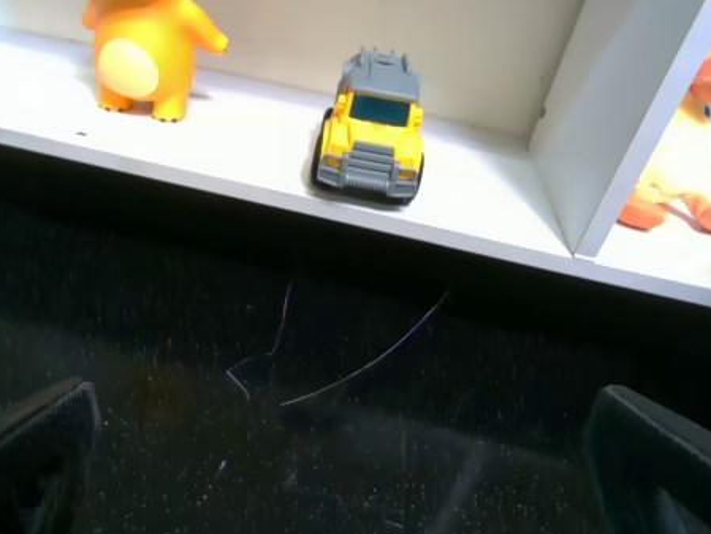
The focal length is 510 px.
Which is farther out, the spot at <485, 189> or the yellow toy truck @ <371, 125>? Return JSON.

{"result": "spot at <485, 189>"}

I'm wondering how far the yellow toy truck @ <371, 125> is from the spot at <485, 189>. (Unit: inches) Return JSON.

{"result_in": 4}

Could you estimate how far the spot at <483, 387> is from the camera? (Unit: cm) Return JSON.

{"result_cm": 34}

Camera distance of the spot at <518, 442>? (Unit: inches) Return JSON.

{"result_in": 12}

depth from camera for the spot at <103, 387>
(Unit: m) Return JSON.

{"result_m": 0.28}

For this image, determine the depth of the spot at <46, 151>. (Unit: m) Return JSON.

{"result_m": 0.30}

